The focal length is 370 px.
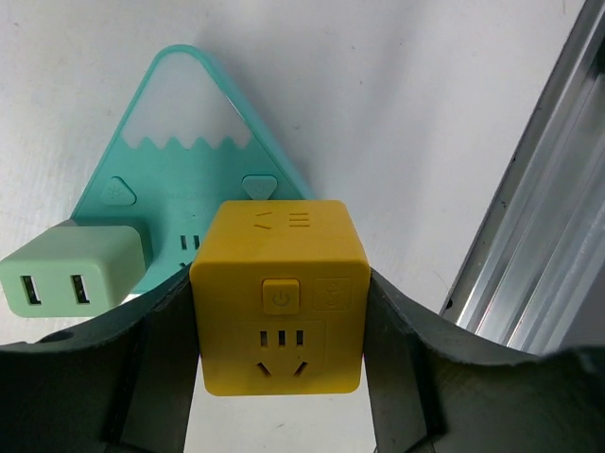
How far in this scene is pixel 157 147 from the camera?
0.164m

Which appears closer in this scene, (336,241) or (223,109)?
(336,241)

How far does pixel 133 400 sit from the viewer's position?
0.076 meters

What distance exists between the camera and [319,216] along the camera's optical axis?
5.89 inches

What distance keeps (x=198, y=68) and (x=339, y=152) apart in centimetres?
9.4

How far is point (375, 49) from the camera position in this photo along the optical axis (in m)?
0.209

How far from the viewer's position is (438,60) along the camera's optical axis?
0.216 metres

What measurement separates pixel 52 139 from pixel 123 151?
64 mm

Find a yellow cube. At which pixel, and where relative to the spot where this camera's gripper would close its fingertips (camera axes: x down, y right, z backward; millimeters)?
(284,245), offset (-12, 0, 25)

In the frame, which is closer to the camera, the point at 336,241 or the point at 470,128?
the point at 336,241

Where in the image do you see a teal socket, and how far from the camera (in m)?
[189, 160], 0.167 m

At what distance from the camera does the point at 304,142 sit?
0.215 meters

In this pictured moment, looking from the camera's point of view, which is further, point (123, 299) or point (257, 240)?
point (123, 299)

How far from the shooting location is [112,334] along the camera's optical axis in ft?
0.247

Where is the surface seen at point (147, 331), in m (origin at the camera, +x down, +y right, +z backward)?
(0.023, -0.035, -0.084)

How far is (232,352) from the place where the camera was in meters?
0.124

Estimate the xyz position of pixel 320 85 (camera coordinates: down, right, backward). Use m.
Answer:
(-0.081, 0.011, -0.209)

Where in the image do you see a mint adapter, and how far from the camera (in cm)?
(71, 269), 13.6 cm

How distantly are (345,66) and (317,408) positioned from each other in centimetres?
22.5
